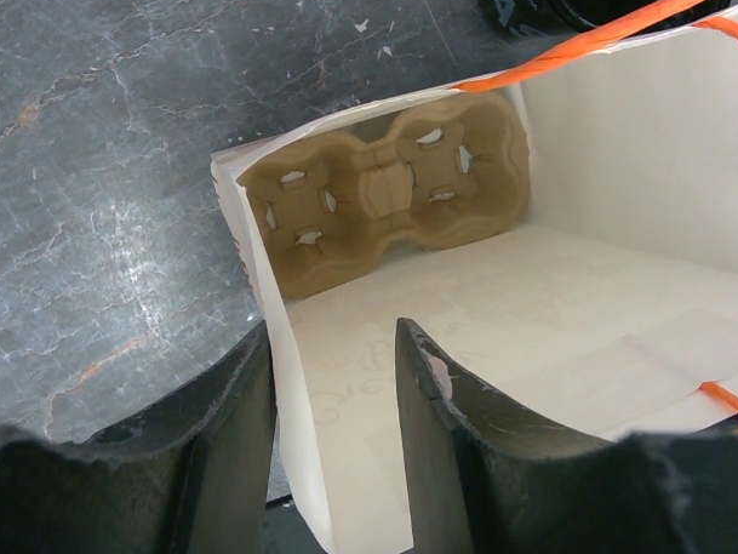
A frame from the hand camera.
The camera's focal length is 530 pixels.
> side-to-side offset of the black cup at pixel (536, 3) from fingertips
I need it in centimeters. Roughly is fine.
12 cm right
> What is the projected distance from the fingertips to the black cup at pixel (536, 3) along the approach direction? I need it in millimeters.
247 mm
